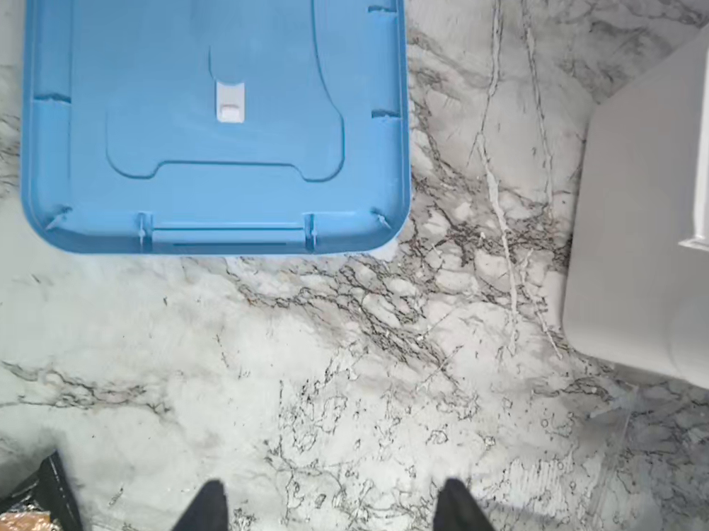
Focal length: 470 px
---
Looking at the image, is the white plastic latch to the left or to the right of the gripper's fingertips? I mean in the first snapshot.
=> Left
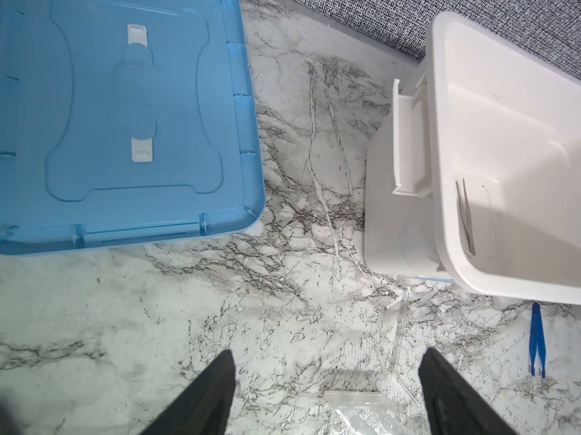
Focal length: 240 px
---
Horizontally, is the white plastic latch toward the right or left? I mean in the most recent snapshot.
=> Right
